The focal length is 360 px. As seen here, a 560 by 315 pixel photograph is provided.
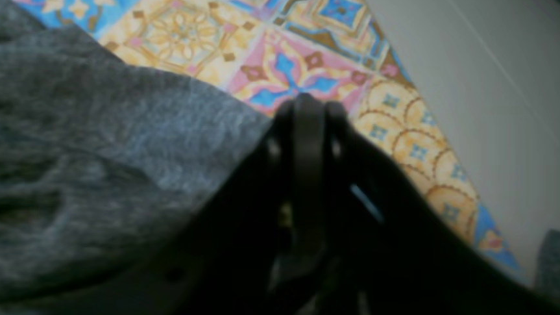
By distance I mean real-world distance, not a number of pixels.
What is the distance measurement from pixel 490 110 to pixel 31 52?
289mm

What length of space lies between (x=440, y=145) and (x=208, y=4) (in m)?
0.191

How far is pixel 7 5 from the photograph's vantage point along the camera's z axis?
0.241 meters

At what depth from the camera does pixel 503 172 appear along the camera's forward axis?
21.1 centimetres

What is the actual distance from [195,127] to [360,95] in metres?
0.109

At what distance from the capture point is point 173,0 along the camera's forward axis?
26.1 centimetres

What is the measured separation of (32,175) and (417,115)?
21.6 centimetres

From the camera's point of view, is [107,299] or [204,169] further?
[204,169]

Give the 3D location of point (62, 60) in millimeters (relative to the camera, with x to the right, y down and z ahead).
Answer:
(-119, -54, 208)

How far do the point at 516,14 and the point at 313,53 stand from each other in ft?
0.606

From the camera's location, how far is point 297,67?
24.0 cm

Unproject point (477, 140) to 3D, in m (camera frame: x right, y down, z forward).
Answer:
(0.129, -0.011, 0.220)

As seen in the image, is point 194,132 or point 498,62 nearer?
point 194,132

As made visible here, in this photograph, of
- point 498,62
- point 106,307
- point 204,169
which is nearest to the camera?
point 106,307

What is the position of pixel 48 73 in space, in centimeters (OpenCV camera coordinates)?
(-12.4, -4.6, 20.5)

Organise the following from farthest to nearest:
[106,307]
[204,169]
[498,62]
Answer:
[498,62]
[204,169]
[106,307]

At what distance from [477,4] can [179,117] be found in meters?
0.259

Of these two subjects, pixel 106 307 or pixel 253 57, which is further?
pixel 253 57

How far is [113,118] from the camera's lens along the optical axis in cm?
19.7

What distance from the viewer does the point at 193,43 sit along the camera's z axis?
9.65 inches

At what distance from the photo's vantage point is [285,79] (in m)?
0.236

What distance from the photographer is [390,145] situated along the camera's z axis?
21.7 cm

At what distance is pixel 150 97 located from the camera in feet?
0.659
